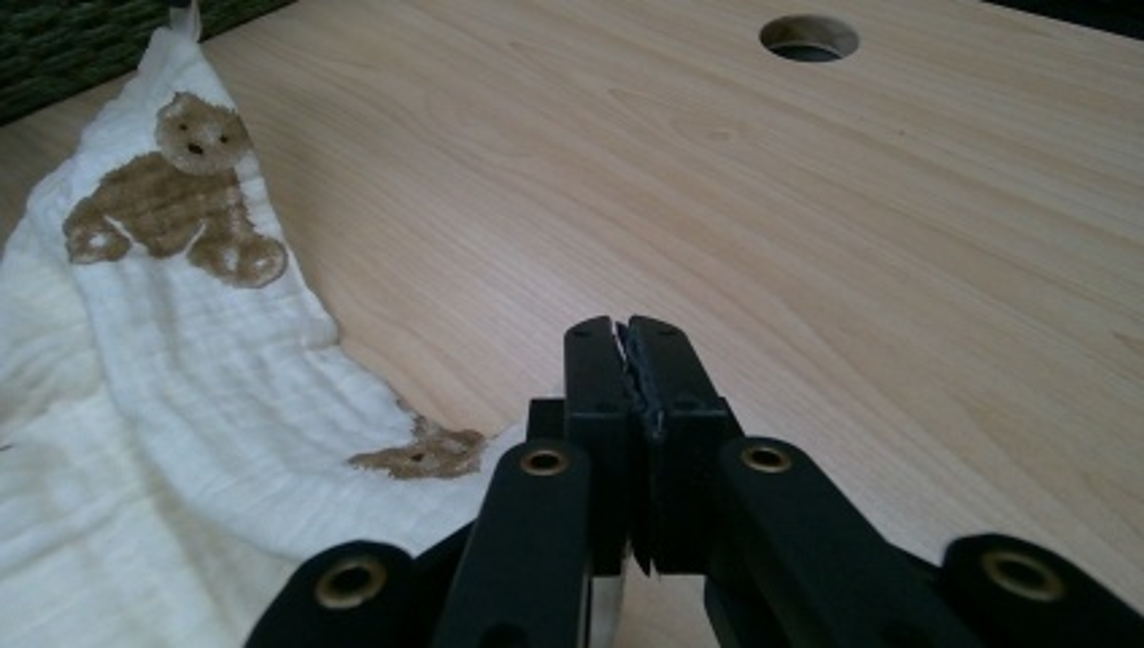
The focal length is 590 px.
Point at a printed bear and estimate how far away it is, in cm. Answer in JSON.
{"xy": [165, 203], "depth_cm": 19.8}
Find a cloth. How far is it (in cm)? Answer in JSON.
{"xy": [192, 411], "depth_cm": 17.2}
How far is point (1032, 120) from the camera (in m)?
0.256
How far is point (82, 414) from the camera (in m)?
0.184
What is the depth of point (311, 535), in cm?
13.1
